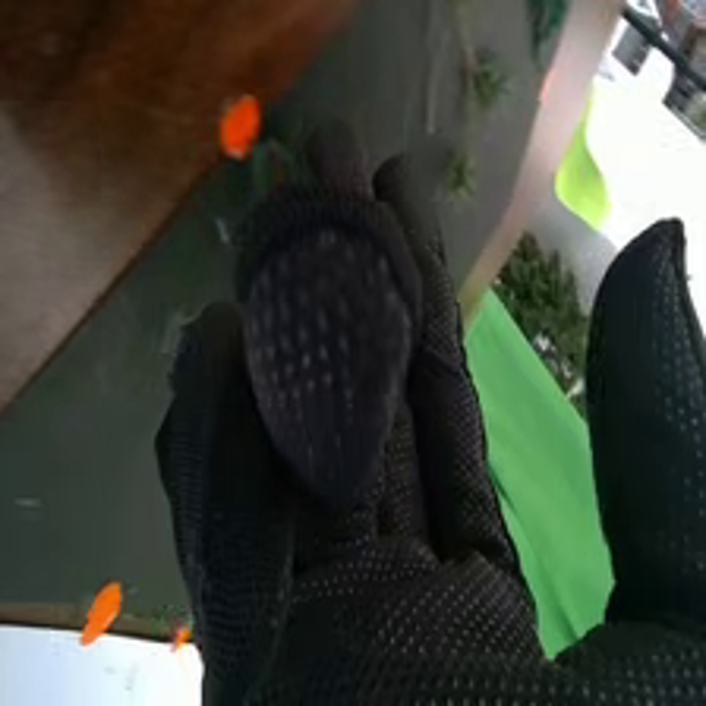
closest to lens, pixel <152, 70> or pixel <256, 149> = pixel <152, 70>
pixel <553, 70> z-depth = 34.7 cm
distance from camera to pixel <534, 297> = 279.1 cm
